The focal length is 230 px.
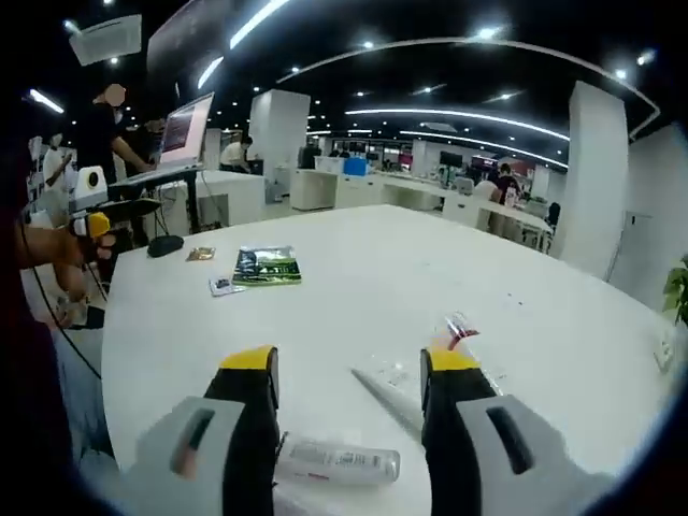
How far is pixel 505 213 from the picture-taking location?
1902mm

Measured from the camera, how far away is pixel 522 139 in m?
3.884

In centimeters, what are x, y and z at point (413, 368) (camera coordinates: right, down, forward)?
(7.1, 12.9, 22.0)

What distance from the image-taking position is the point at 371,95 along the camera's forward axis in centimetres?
422.9

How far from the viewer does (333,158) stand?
3.141m

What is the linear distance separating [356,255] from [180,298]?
358 millimetres

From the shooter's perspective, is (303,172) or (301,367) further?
(303,172)

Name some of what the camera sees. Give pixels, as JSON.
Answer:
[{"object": "white tube", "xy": [335, 462]}]

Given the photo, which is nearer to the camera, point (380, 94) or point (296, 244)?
point (296, 244)

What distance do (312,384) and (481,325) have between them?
25.9 centimetres

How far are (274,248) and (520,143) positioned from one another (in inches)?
253.18

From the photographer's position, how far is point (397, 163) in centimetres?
519.0

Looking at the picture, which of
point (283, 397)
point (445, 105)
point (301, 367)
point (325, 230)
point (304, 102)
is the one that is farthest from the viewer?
point (304, 102)

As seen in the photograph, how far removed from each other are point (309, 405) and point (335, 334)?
105 mm

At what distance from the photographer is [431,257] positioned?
0.528m

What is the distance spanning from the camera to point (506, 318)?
305 mm

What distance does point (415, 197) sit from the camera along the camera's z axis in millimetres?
3203

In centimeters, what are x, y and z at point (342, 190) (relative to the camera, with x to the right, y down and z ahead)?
(-8.3, -81.7, 299.5)
